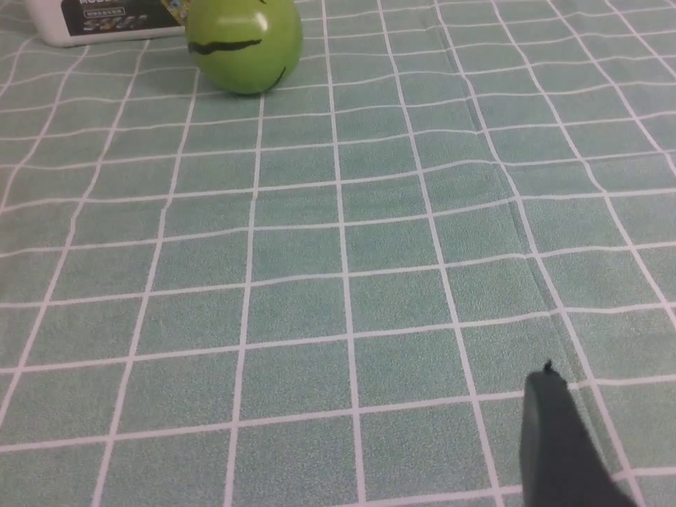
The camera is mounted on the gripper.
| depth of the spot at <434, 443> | 24.4 centimeters. |
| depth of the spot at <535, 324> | 27.9 centimeters. |
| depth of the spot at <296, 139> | 40.2 centimeters. |
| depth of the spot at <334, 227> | 33.9 centimeters. |
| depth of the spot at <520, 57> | 44.9 centimeters. |
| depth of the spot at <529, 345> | 27.2 centimeters. |
